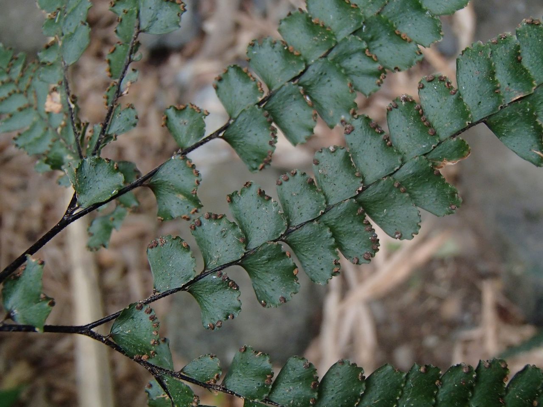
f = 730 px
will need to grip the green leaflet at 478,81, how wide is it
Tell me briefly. My estimate is 7 mm.
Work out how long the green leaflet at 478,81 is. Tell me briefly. Best guess, 13 mm.
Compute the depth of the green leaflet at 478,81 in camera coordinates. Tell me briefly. 132 mm, roughly.
